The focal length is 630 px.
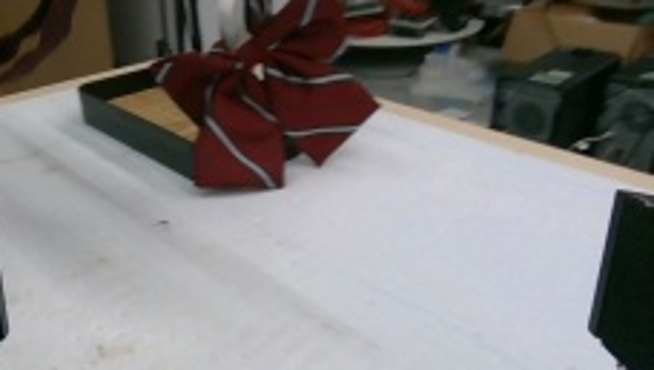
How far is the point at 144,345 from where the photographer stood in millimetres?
271

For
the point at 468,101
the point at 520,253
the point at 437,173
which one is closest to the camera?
the point at 520,253

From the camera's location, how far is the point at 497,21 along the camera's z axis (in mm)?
3111

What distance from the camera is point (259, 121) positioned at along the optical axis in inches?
16.30

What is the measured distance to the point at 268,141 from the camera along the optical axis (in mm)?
414

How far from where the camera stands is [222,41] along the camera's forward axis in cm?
40.7

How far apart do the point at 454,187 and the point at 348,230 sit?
0.091m

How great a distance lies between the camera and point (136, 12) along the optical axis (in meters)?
2.302

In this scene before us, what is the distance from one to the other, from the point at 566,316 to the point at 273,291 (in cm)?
13.6

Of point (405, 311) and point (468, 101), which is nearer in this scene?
point (405, 311)

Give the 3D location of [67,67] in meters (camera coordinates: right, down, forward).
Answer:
(-0.857, -0.391, 1.962)

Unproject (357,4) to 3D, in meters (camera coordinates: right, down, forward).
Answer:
(0.134, -0.870, 3.066)

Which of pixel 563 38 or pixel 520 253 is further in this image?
pixel 563 38

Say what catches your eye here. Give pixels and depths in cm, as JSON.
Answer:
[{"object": "black stand", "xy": [139, 130], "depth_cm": 45.3}, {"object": "striped bow", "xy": [268, 93], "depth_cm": 41.1}]

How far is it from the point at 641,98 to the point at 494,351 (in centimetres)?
152.4

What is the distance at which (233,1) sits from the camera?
390mm

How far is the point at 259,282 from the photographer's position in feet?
1.044
